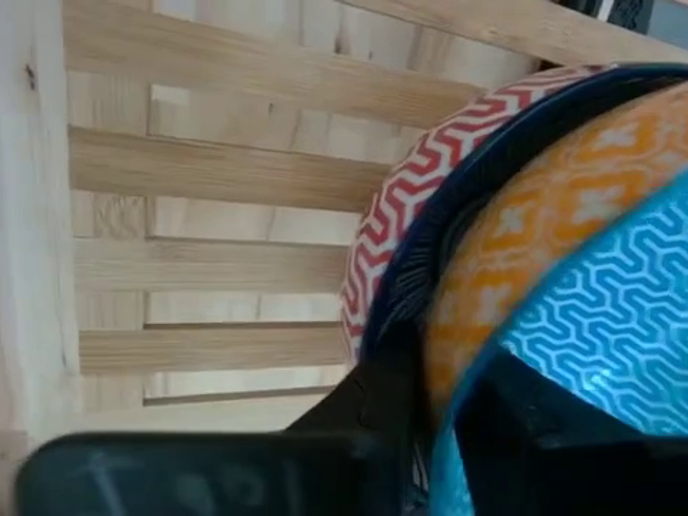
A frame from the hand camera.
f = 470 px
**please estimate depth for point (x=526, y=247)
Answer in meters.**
Depth: 0.072m.

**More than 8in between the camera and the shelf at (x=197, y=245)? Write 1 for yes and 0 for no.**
0

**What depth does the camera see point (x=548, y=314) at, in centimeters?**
11.3cm from the camera.

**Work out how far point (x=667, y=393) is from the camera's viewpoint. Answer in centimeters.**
I'd estimate 11.8cm.

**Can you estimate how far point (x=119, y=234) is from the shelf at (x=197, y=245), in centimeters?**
1.9cm

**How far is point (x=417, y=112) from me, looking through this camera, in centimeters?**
About 13.0cm from the camera.

